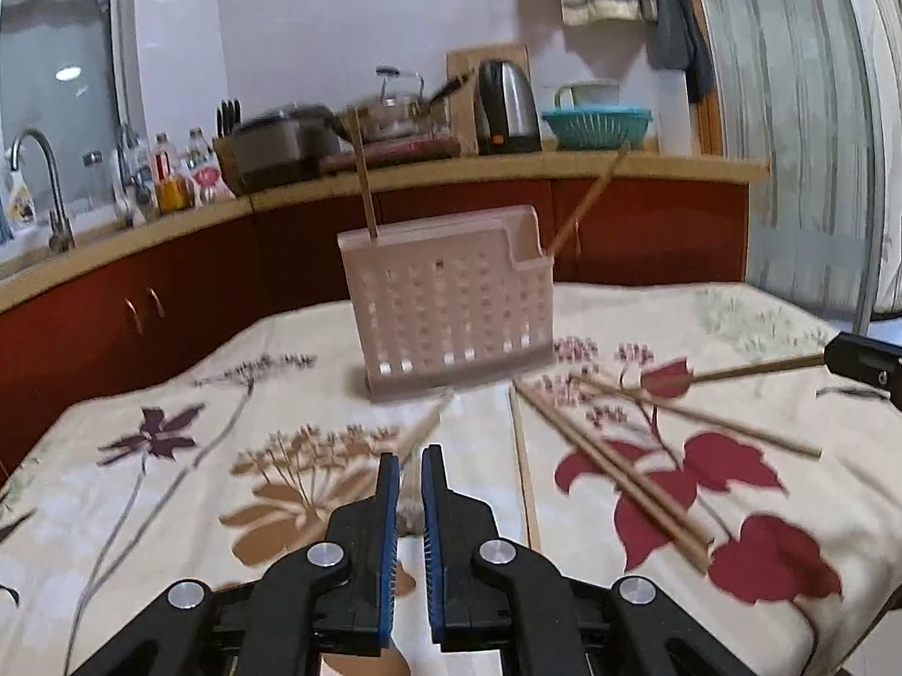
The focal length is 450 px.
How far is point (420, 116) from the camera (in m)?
1.015
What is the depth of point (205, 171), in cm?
117.4
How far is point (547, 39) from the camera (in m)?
1.038
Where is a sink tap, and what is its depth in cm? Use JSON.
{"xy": [64, 238], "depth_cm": 92.1}
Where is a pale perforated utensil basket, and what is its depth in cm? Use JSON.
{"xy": [451, 299], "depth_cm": 37.4}
